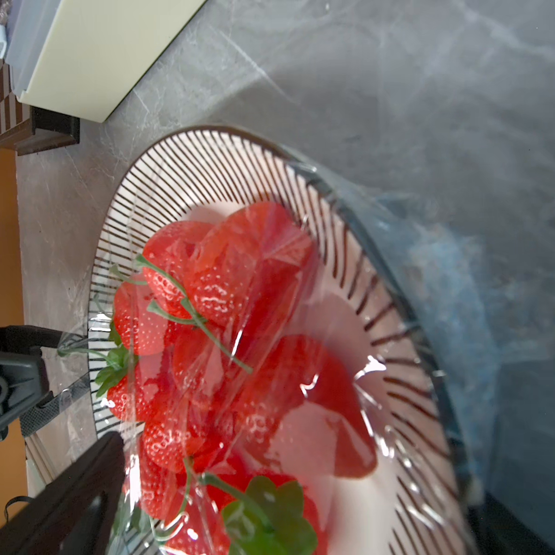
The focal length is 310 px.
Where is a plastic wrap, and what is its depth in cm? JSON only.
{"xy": [282, 292], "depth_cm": 9.5}
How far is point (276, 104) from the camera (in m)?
0.14
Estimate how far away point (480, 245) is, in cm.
8.7
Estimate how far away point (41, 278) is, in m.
0.46
